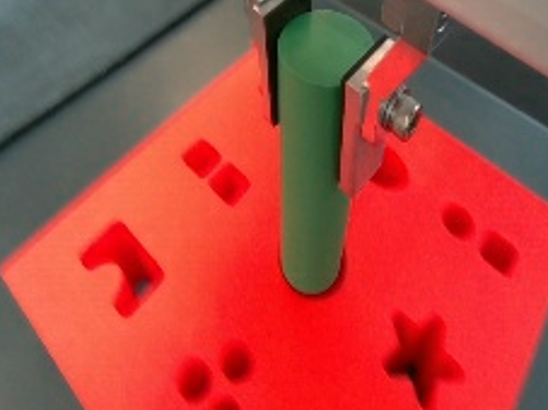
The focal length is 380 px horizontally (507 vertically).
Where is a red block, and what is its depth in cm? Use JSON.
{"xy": [223, 394], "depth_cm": 16.9}
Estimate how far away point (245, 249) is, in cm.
20.4
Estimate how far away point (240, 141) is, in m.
0.241
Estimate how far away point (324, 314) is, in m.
0.188
